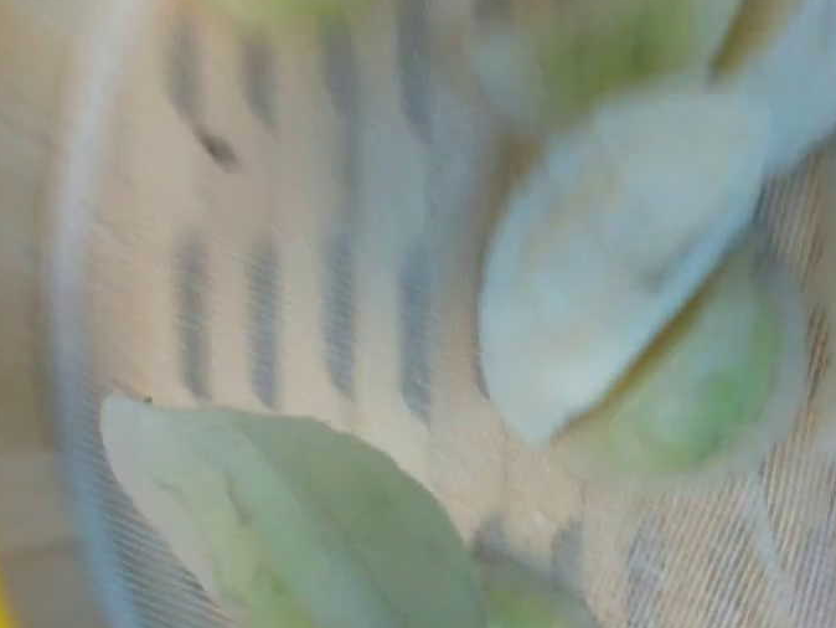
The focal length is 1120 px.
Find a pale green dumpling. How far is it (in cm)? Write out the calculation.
Location: (691, 421)
Endpoints: (632, 478), (800, 300)
Size in the image = √((800 − 632)² + (478 − 300)²) = 245 px
True size ≈ 4.0 cm
Distance from the camera = focal length × true size ÷ size in the image = 1120 × 4.0 ÷ 245 = 18.3 cm
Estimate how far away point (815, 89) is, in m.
0.172
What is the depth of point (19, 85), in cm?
18.1
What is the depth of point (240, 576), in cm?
13.0
